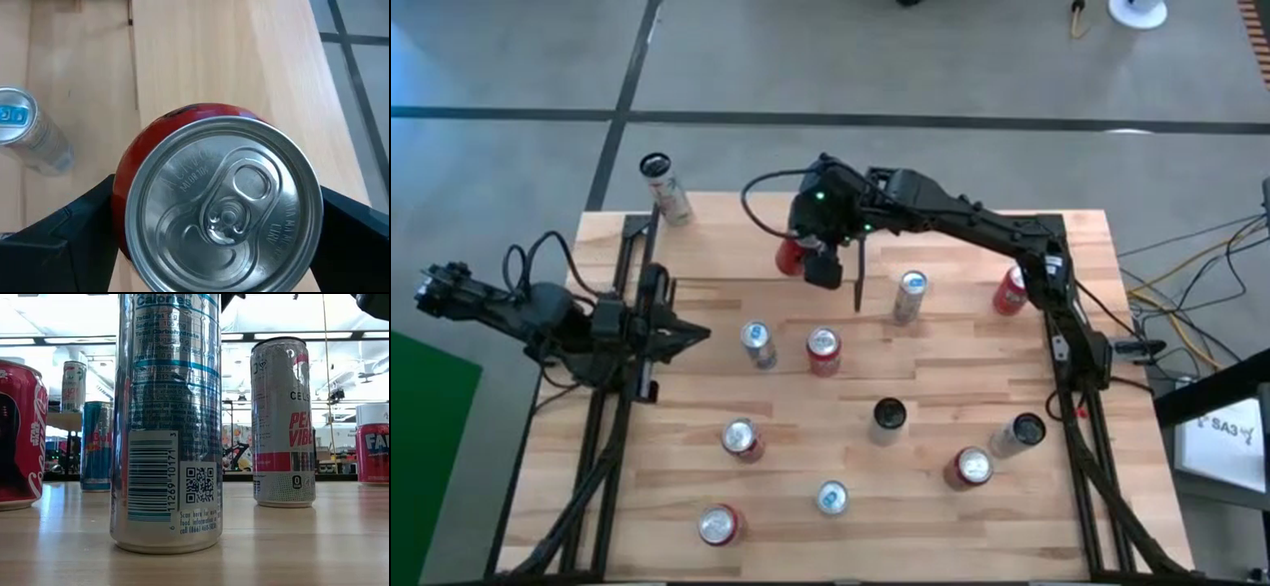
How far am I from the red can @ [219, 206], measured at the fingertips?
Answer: Approximately 1.3 inches
